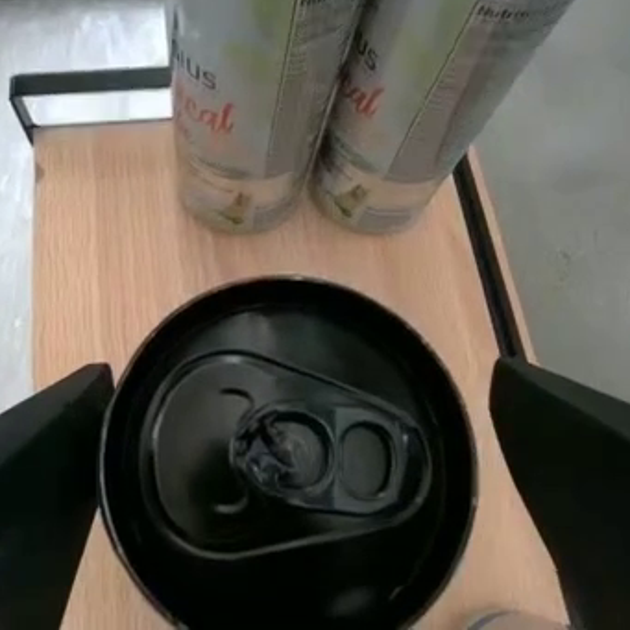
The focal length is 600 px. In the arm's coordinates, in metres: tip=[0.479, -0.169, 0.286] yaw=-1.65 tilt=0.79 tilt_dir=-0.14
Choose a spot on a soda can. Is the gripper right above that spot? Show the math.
Soda can: at (459, 19)
Where the gripper would land: (304, 397)
Gap right in the picture ≈ 0.046 m
Gap up in the picture ≈ 0.103 m
Picture right, in the arm's axes = (cos(yaw), sin(yaw)) = (cos(-1.65), sin(-1.65)) = (-0.079, -0.997)
Picture up, in the arm's axes = (-sin(yaw), cos(yaw)) = (0.997, -0.079)
Move = gap right * picture right + gap up * picture up = 0.046 * (-0.079, -0.997) + 0.103 * (0.997, -0.079) = (0.099, -0.054) m
New position = tip + move = (0.479, -0.169) + (0.099, -0.054) = (0.578, -0.223) m
Distance to move = sqrt(0.099^2 + (-0.054)^2) = 0.113 m
Lined up (within 0.02 m)? 0.113 >= 0.02, so no
